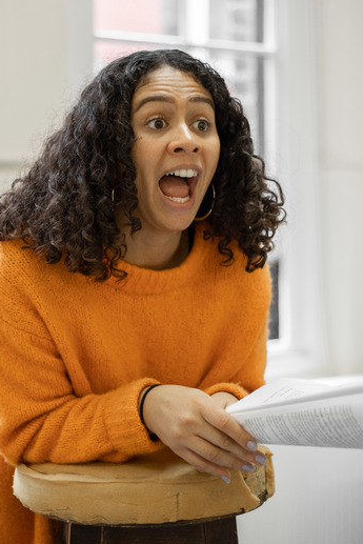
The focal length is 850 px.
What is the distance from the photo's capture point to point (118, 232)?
131 centimetres

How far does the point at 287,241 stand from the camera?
2.77m

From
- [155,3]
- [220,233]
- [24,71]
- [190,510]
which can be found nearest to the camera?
[190,510]

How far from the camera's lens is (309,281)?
2795mm

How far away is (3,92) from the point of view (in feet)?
6.68

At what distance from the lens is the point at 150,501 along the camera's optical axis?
117cm

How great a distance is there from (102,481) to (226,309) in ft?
1.28

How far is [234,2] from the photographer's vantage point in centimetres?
268

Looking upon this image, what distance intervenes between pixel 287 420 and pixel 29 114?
130 centimetres

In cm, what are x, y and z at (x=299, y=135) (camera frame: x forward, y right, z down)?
(272, 38, -44)

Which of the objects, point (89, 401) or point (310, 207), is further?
point (310, 207)

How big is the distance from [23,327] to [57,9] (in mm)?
1127

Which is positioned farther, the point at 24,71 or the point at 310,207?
the point at 310,207

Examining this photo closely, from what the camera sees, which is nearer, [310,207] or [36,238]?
[36,238]

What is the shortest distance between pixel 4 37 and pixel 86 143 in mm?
849

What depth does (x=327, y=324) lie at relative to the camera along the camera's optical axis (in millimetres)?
2800

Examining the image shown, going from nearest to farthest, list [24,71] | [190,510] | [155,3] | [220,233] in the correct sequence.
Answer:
[190,510] < [220,233] < [24,71] < [155,3]

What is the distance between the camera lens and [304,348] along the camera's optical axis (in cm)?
283

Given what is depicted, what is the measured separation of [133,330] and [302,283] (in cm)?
154

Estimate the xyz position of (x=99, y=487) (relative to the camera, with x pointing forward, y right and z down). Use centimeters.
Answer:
(117, -11, 30)

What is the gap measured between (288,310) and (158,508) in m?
1.72

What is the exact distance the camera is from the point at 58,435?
4.00 ft

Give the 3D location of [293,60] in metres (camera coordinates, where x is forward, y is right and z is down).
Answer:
(2.72, 0.36, -0.69)
